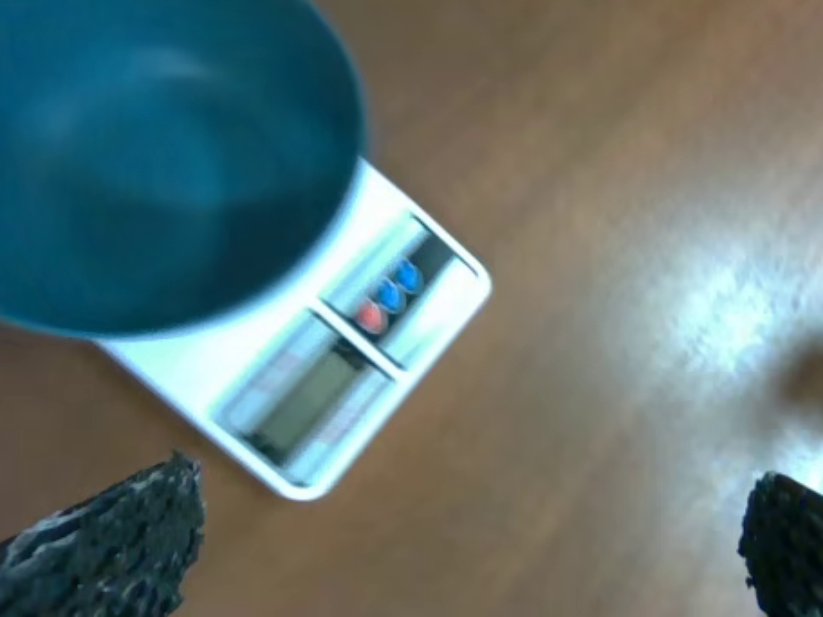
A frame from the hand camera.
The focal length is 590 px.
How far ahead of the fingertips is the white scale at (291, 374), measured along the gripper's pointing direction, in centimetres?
17.0
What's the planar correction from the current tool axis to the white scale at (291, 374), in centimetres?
9.4 to the left, 9.0 down
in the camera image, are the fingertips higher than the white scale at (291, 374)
no
